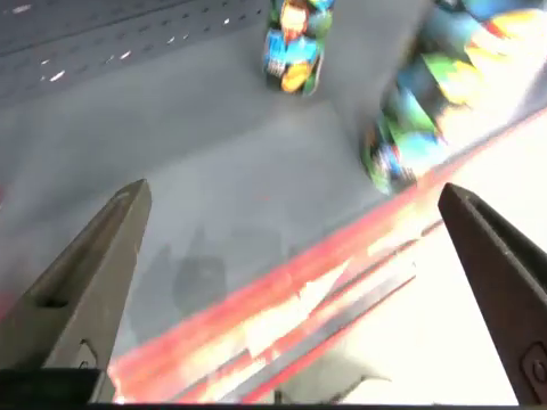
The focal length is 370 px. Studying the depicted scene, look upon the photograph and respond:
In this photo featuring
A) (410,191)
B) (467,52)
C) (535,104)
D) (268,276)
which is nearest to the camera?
(467,52)

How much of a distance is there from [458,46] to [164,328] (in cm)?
28.7

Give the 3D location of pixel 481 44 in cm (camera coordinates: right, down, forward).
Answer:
(13.4, -10.3, 24.3)

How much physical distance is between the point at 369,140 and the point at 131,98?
0.260 meters

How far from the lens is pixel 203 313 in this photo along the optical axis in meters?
0.287

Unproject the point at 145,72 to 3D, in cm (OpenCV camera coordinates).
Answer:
(-14.9, -15.4, 43.4)

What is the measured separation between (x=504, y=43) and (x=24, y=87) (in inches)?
16.95

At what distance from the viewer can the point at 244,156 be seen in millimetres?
378

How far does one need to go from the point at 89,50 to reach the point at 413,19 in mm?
425

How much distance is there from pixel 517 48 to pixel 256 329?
275 millimetres

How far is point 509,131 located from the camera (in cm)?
42.1

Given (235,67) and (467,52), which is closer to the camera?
(467,52)

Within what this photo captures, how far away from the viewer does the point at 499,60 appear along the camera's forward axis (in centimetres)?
24.8

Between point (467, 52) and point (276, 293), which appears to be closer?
point (467, 52)

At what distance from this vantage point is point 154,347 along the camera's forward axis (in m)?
0.271

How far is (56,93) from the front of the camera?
406 millimetres

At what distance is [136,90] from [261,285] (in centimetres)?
26.7

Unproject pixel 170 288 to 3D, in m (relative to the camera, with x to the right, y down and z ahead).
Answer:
(-0.082, 0.067, 0.297)

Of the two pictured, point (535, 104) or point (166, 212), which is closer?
point (166, 212)

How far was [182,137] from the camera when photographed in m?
0.388

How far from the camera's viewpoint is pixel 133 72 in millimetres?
432

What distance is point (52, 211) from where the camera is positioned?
0.331 m

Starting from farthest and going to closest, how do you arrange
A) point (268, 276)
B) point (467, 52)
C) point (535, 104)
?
1. point (535, 104)
2. point (268, 276)
3. point (467, 52)
